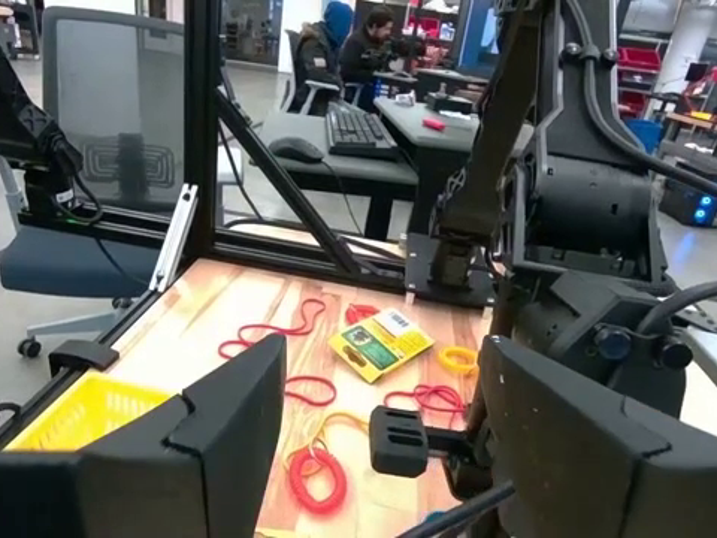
The seated person at x=372, y=36 sits 3.35 m from the camera.
The distance of point x=56, y=81 from the seated person at x=372, y=36 is about 2.41 m.
The Euclidean distance from point x=708, y=220 to point x=163, y=322 measures 4.88 m.
